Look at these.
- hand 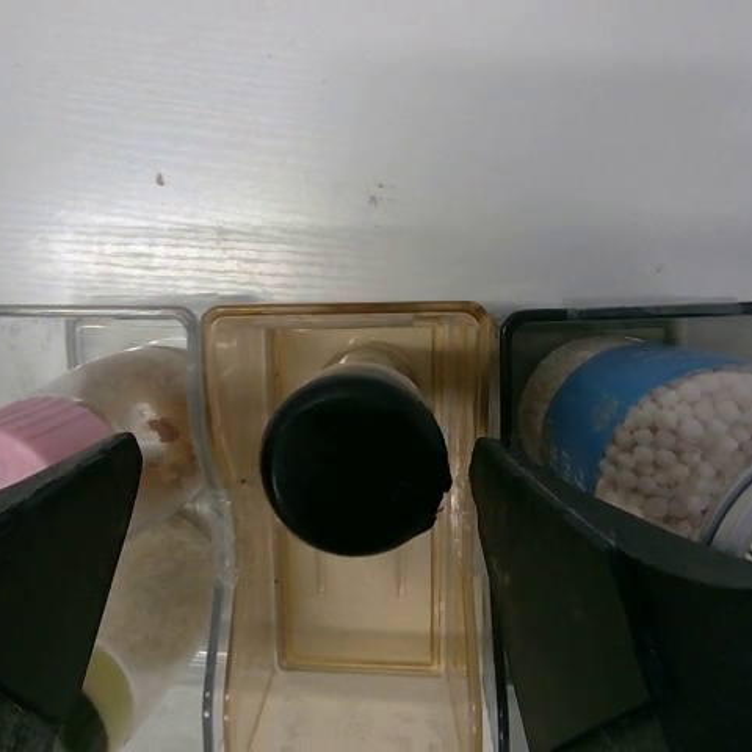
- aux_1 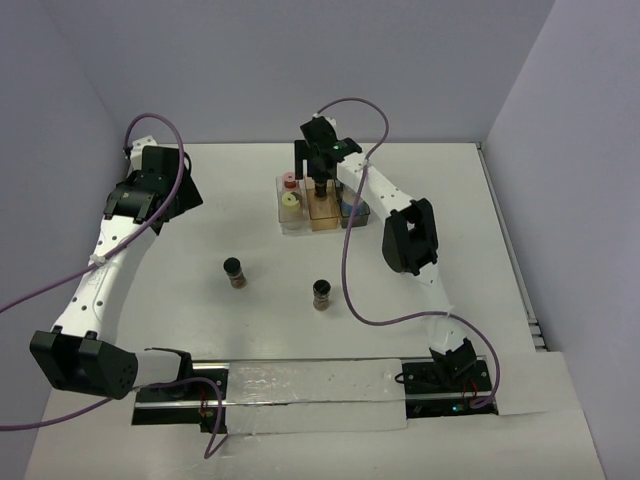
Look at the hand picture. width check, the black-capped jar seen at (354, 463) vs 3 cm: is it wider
Yes.

